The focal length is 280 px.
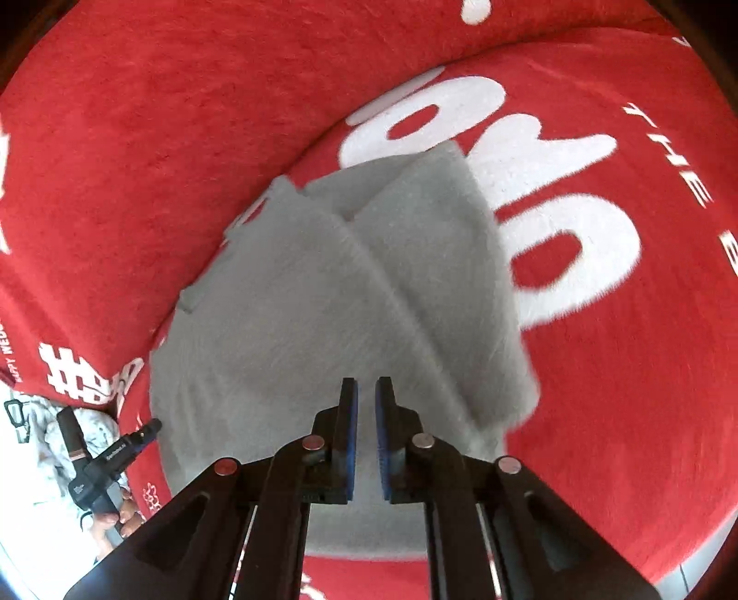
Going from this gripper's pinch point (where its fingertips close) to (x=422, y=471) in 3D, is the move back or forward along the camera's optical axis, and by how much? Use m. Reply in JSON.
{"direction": "back", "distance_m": 0.060}

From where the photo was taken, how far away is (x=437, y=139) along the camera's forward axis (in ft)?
0.471

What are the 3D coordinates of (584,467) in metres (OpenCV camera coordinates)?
(0.099, 0.069, 0.084)

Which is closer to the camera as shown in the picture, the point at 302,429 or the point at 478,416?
the point at 478,416

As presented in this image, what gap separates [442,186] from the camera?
0.133 m

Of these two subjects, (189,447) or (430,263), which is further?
(189,447)

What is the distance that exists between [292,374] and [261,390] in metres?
0.029

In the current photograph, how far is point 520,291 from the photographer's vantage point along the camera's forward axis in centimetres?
11.2

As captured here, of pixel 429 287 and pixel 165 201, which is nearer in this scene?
pixel 429 287

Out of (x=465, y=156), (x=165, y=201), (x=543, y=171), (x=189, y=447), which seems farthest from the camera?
(x=189, y=447)

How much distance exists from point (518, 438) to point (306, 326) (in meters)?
0.127

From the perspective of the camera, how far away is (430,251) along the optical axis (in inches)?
5.27

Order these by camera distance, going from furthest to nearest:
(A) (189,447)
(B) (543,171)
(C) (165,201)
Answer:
(A) (189,447) → (C) (165,201) → (B) (543,171)

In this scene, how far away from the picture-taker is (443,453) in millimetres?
69

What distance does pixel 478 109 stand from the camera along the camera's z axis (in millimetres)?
131

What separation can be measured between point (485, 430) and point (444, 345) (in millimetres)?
43

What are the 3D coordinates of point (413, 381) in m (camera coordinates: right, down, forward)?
(0.023, 0.031, 0.125)

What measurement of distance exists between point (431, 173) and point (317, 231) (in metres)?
0.080

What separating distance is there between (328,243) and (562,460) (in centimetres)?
17.2

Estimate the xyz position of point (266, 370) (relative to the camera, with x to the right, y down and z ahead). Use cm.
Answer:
(-6.1, 3.7, 17.2)

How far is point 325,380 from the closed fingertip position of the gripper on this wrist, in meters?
0.029

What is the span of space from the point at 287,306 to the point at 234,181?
0.118 m

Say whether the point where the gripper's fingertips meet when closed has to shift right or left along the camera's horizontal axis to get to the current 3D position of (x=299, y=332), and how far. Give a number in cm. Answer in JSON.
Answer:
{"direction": "left", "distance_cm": 3.9}

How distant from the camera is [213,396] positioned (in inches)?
7.70

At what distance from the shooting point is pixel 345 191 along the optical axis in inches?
6.87

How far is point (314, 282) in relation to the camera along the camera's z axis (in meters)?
0.168

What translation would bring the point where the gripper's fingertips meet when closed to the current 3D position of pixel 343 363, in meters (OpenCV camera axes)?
(-0.011, -0.010, 0.017)
